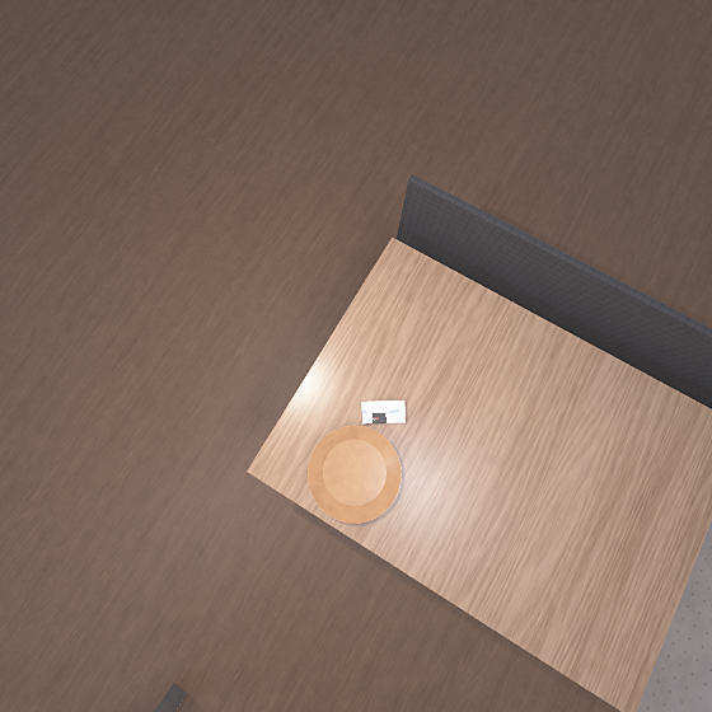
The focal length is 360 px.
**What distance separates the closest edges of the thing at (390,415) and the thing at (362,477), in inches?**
0.5 inches.

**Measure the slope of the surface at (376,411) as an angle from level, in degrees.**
0°.

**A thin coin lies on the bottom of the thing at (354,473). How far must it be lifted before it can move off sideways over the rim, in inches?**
0.9 inches.

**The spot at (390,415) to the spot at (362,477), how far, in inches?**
6.7 inches.

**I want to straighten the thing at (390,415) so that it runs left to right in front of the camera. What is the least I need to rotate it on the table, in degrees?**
2°.

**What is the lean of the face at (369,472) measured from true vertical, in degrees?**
90°.

